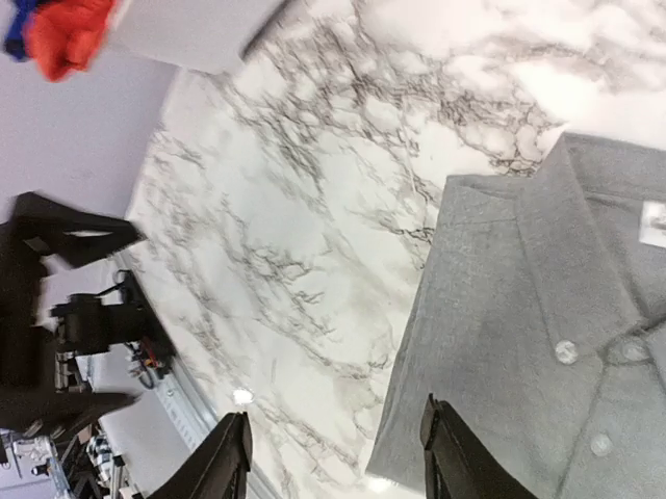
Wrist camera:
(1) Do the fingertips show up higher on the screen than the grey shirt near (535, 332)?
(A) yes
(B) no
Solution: B
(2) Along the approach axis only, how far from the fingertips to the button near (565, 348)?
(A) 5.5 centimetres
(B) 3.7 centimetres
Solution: A
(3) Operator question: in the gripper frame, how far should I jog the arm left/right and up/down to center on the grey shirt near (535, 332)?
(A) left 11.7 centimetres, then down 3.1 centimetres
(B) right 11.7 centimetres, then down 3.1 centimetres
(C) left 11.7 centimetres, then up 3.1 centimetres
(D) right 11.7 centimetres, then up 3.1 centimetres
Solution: B
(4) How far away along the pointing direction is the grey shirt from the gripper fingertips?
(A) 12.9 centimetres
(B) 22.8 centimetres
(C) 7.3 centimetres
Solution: C
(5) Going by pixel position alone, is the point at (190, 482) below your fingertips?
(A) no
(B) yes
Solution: B
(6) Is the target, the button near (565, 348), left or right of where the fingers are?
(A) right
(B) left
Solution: A
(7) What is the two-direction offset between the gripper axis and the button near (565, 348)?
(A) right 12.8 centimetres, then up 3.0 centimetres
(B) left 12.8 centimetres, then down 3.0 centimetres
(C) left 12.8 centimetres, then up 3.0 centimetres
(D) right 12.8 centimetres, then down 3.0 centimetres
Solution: D
